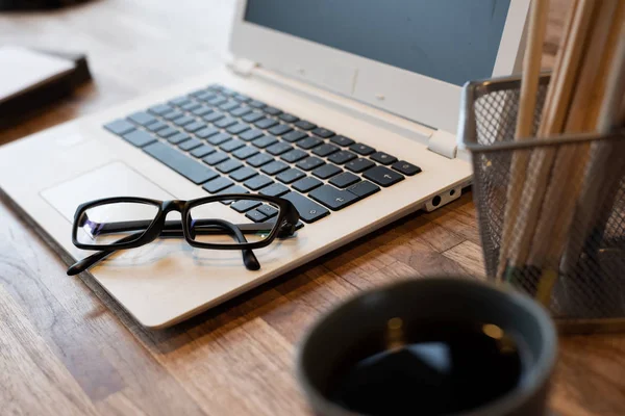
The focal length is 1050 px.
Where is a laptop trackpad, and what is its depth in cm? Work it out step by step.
Location: (101, 188)
Edges: (43, 197), (165, 190)
Apparent span = sqrt((165 - 43)^2 + (197 - 190)^2) = 122 px
Physical span: about 8.5 cm
Distance from the camera = focal length * physical span / apparent span = 1050 * 8.5 / 122 = 73.2 cm
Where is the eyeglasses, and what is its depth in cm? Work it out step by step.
Location: (193, 225)
Edges: (72, 229), (297, 218)
Apparent span = sqrt((297 - 72)^2 + (229 - 218)^2) = 225 px
Physical span: about 14.2 cm
Distance from the camera = focal length * physical span / apparent span = 1050 * 14.2 / 225 = 66.3 cm
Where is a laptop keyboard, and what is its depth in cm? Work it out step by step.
Location: (260, 151)
Edges: (104, 126), (417, 173)
Apparent span = sqrt((417 - 104)^2 + (173 - 126)^2) = 317 px
Physical span: about 22.5 cm
Distance from the camera = focal length * physical span / apparent span = 1050 * 22.5 / 317 = 74.5 cm
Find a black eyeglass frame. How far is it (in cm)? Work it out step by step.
Location: (184, 210)
Edges: (72, 225), (297, 216)
Apparent span = sqrt((297 - 72)^2 + (225 - 216)^2) = 225 px
Physical span: about 13.8 cm
Distance from the camera = focal length * physical span / apparent span = 1050 * 13.8 / 225 = 64.4 cm
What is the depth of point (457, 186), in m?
0.695
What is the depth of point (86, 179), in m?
0.748
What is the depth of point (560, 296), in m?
0.566
